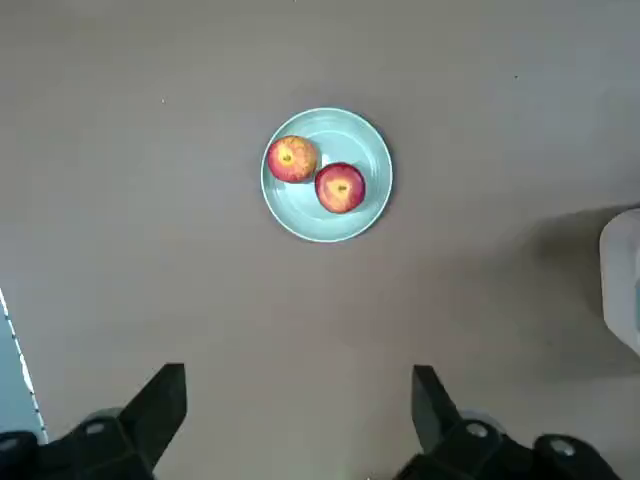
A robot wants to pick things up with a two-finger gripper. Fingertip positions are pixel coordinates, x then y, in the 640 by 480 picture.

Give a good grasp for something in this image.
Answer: [[335, 157], [347, 217]]

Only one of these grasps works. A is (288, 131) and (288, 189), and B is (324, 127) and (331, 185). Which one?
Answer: A

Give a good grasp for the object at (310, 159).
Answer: [[288, 189], [300, 130]]

